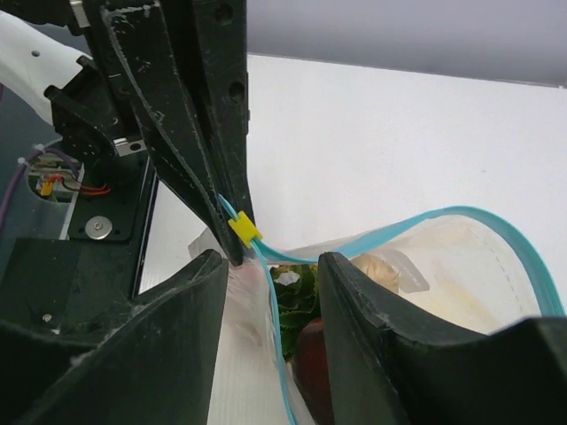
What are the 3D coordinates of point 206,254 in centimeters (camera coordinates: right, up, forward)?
(-2.7, -1.5, 13.3)

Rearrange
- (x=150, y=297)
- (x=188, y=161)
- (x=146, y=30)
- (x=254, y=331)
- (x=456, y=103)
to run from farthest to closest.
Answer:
(x=456, y=103) > (x=254, y=331) > (x=188, y=161) > (x=146, y=30) > (x=150, y=297)

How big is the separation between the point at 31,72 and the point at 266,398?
0.38 metres

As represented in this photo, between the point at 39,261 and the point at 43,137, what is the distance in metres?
0.17

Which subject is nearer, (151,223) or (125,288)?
(125,288)

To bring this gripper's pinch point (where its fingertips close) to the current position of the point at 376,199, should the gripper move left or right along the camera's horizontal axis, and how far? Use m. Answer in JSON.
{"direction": "right", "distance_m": 0.130}

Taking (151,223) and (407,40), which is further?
(407,40)

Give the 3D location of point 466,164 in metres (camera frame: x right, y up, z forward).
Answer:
(0.269, 0.071, 0.563)

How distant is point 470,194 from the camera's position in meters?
0.54

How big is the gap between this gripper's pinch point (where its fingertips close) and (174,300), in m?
0.06

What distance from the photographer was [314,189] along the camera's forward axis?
0.51 m

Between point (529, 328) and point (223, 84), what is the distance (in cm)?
16.0

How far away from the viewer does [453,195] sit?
21.03 inches

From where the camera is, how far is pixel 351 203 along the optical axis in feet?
1.66

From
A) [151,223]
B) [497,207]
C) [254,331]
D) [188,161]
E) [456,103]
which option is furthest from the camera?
[456,103]

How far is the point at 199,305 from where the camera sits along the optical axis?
0.10 m

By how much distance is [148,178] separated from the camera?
1.567 feet

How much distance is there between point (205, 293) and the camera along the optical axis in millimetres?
111

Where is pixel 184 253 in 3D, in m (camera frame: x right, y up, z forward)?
(-0.115, -0.048, 0.443)

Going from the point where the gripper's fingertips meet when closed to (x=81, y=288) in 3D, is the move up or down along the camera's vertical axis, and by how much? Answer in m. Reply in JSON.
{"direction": "down", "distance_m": 0.064}

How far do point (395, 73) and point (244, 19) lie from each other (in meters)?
0.54

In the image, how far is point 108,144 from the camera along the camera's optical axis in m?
0.36

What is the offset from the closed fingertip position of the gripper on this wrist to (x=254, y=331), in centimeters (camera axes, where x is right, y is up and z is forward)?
(-2.6, -10.9, 25.7)

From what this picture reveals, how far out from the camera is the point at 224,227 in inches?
7.27

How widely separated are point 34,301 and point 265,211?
0.27 meters

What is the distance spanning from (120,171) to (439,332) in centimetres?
44.1
